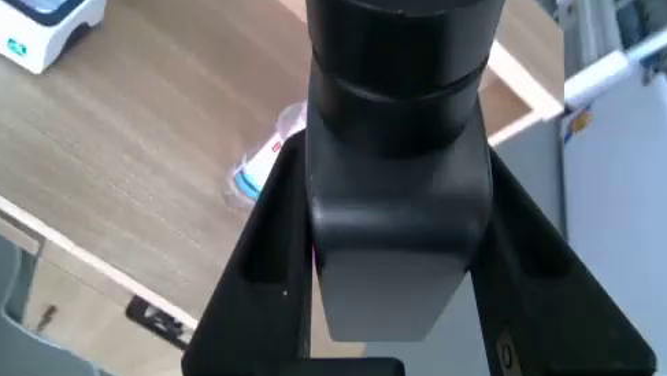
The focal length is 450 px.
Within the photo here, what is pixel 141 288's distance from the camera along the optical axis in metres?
0.442

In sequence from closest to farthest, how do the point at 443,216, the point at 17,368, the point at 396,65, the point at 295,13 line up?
the point at 396,65
the point at 443,216
the point at 295,13
the point at 17,368

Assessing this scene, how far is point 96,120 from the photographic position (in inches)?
18.44

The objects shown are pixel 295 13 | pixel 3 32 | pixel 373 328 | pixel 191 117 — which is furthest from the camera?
pixel 295 13

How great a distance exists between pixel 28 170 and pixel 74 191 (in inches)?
1.67

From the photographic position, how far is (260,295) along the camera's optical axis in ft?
0.259

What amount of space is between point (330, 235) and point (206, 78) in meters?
0.528

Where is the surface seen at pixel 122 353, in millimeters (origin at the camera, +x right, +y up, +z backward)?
(-347, -272, -753)

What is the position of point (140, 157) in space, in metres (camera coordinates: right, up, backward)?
(-0.207, 0.034, -0.483)

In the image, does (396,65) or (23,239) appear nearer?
(396,65)

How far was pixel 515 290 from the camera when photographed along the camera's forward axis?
77 mm

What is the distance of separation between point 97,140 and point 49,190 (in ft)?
0.225

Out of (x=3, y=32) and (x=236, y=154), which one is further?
(x=236, y=154)

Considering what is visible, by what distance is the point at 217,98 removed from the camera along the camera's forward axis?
22.31 inches

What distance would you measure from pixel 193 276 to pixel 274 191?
16.00 inches

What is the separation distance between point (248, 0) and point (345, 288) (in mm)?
642

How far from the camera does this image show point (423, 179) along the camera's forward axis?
8.3cm

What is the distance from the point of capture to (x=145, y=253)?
17.86 inches

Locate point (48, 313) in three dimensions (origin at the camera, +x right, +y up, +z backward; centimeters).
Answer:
(-47.2, -20.7, -75.6)

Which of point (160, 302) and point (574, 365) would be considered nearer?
point (574, 365)

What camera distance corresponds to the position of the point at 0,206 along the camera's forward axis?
412 millimetres

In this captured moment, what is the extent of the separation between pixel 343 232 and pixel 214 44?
0.570m

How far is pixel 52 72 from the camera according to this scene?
18.08 inches
